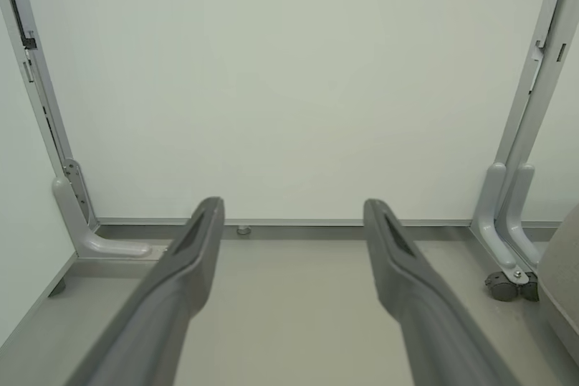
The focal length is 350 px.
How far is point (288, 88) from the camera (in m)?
0.707
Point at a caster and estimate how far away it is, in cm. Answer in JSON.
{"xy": [504, 288], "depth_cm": 73.4}
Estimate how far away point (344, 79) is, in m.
0.700
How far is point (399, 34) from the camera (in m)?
0.661
